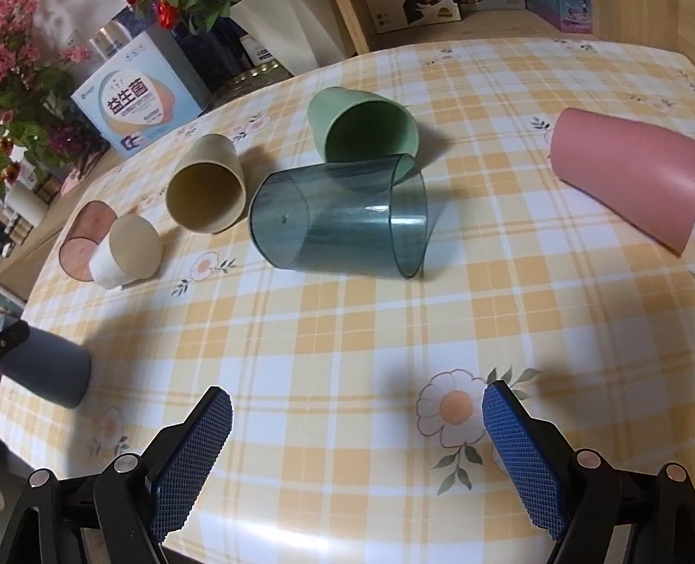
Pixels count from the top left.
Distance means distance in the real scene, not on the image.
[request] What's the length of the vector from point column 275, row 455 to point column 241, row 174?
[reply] 0.224 meters
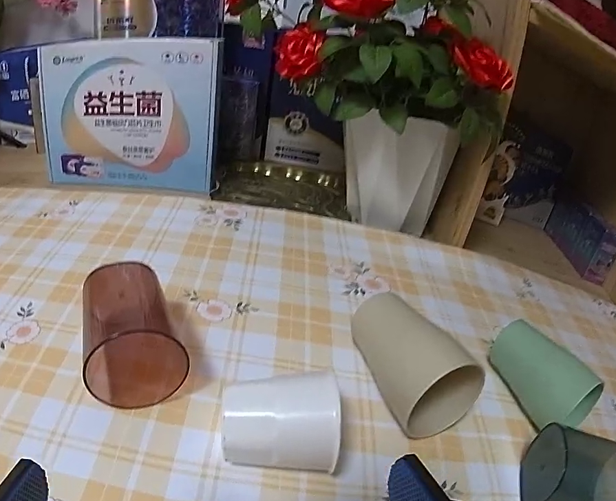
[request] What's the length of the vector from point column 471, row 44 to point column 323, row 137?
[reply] 0.409 meters
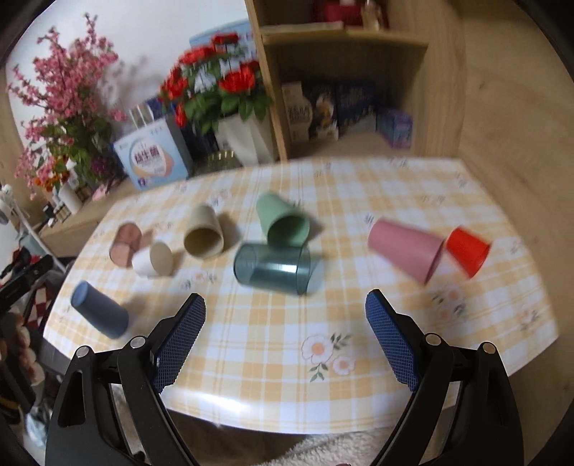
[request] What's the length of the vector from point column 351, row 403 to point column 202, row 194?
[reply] 0.562 meters
